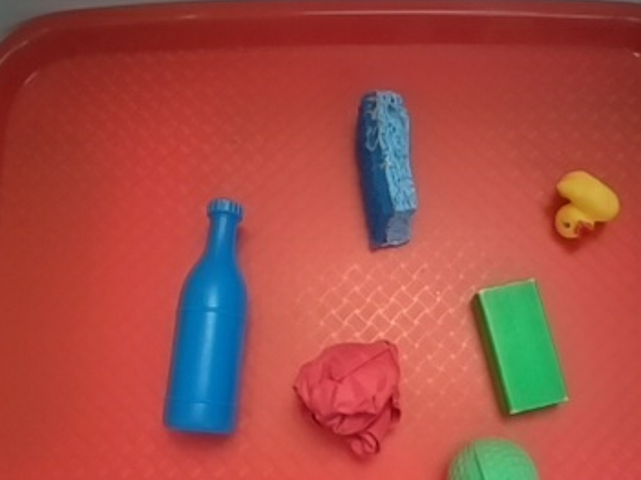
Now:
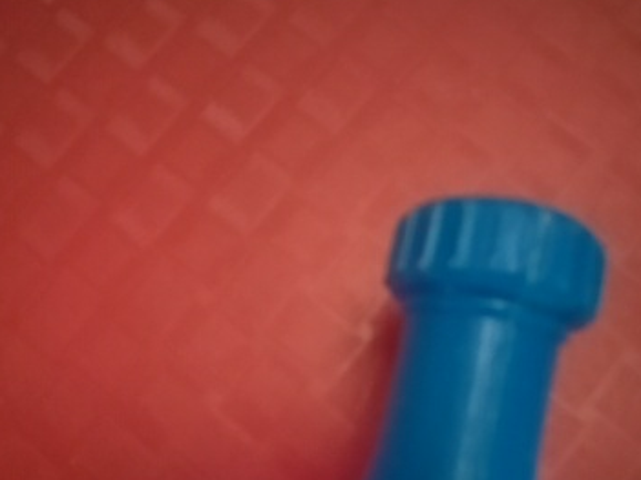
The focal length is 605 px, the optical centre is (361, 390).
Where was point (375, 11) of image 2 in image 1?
[266, 146]
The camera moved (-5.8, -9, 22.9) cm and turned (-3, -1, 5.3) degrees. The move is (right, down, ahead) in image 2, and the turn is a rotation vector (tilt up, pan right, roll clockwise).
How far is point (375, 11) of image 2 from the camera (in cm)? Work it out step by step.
Same point in image 1: (266, 146)
Lens distortion: too large to triangulate
Depth by eye ≈ 7.5 cm
